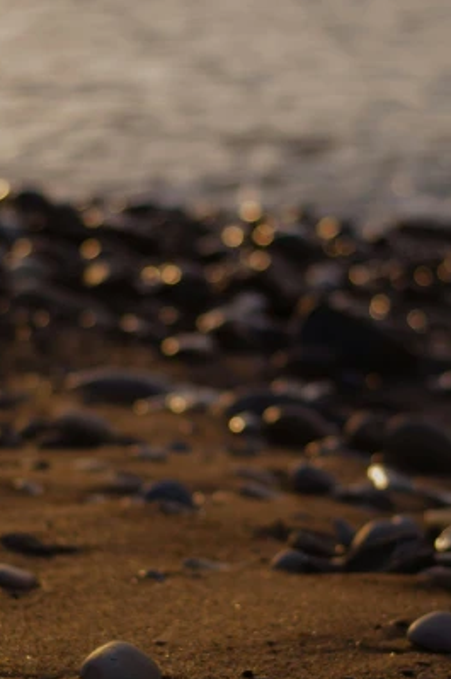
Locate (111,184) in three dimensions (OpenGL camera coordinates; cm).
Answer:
(-79, 108, -948)

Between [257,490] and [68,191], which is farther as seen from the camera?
[68,191]

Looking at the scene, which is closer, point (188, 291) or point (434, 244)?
point (188, 291)

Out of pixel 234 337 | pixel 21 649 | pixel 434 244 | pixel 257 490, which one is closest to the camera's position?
pixel 21 649

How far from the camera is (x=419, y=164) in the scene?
10.2 meters

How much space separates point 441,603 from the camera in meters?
2.97

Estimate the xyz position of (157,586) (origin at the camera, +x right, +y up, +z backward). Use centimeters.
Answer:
(-15, -54, -298)

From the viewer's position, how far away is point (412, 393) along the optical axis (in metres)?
5.13

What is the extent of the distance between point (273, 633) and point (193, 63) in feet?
40.3

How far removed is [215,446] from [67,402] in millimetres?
661

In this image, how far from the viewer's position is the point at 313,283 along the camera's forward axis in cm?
670

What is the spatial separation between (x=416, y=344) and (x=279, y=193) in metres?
4.02

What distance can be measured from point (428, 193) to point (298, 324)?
4261 mm

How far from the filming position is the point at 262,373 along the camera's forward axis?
527 cm

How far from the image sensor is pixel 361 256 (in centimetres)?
751

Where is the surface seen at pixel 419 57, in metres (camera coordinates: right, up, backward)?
(2.05, 2.99, -14.63)

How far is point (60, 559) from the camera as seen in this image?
314cm

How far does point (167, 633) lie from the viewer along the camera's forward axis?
2.66 m

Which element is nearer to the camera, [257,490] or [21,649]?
[21,649]

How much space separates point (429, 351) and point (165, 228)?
242cm

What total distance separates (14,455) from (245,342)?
5.57 feet

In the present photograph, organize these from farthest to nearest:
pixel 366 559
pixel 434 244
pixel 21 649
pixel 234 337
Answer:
1. pixel 434 244
2. pixel 234 337
3. pixel 366 559
4. pixel 21 649

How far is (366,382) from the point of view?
5171 mm
